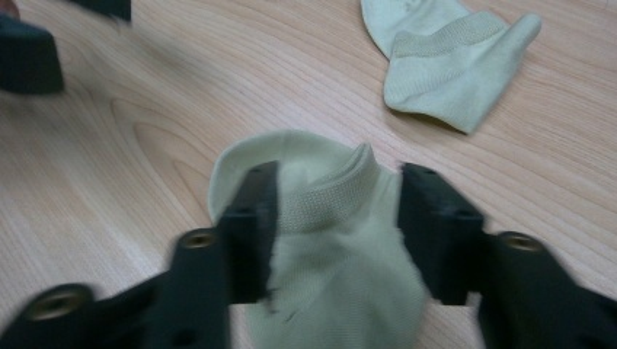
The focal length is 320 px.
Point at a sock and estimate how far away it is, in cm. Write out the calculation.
Location: (453, 69)
Opposite edges: (395, 39), (511, 77)
Size in the image = √((511 − 395)² + (77 − 39)²) = 122 px
True size ≈ 7.2 cm
Distance = focal length × true size / size in the image = 320 × 7.2 / 122 = 18.9 cm
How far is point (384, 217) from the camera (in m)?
0.142
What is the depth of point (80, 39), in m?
0.223
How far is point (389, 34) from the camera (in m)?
0.207
